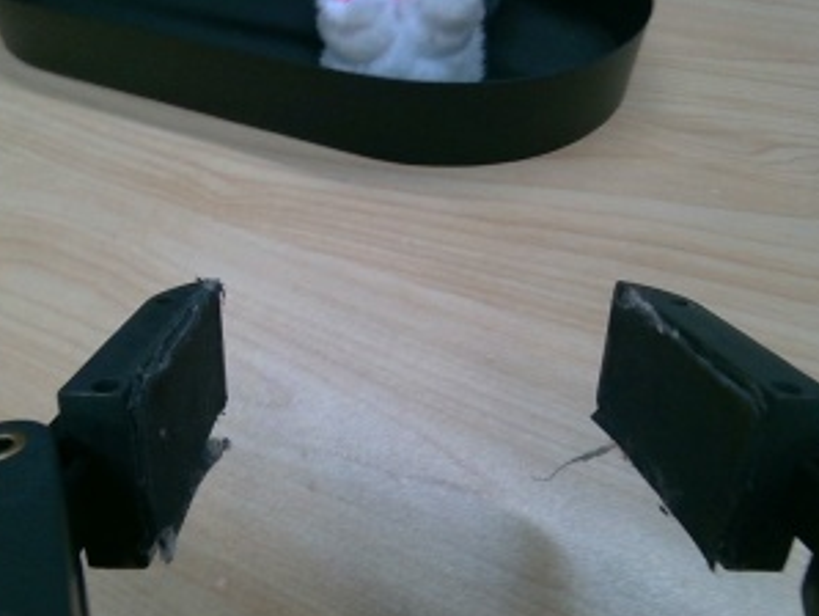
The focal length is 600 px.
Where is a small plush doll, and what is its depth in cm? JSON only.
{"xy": [399, 17], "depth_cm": 17.8}
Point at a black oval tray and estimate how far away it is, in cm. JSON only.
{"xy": [111, 26], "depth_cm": 21.4}
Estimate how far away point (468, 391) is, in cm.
14.0
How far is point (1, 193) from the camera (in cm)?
19.5
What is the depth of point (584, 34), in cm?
25.4
